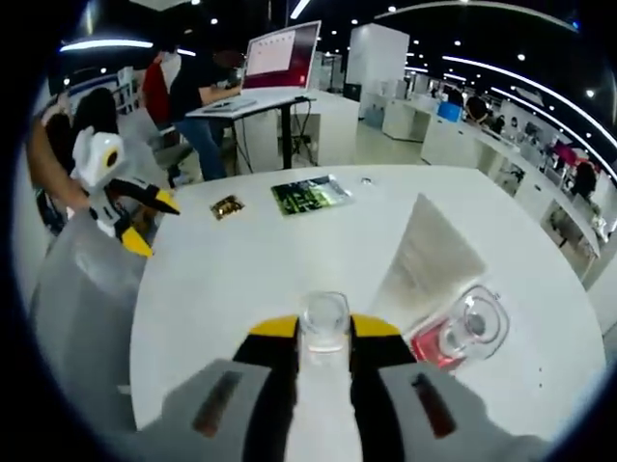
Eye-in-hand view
Give the depth of point (471, 243) relative to the camera. Answer in a sentence.
Answer:
Judging by eye, point (471, 243) is 13.0 inches from the camera.
Give the depth of the red-collared bottle seen at (461, 331) relative to the camera. Answer in a sentence.
Answer:
Judging by eye, the red-collared bottle seen at (461, 331) is 2.9 inches from the camera.
Give the depth of point (162, 266) relative to the camera. Answer in a sentence.
Answer:
Judging by eye, point (162, 266) is 11.0 inches from the camera.
Give the depth of point (391, 162) relative to the camera. Answer in a sentence.
Answer:
Judging by eye, point (391, 162) is 97.0 inches from the camera.
